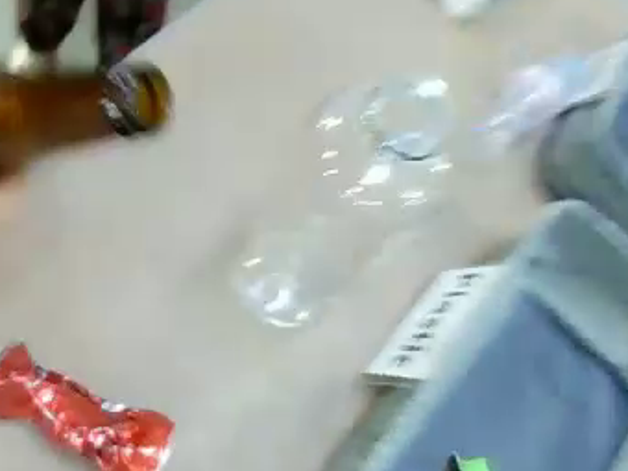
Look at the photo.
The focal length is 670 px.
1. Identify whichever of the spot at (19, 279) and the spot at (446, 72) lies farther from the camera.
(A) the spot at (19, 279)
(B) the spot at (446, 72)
B
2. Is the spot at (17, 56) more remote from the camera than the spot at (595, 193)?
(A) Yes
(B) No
A
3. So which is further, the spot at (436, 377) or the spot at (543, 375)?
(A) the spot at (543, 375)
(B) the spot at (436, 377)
A
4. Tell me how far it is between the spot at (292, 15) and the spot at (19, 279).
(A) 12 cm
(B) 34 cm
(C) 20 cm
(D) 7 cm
B
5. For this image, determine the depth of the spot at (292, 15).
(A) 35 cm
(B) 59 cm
B
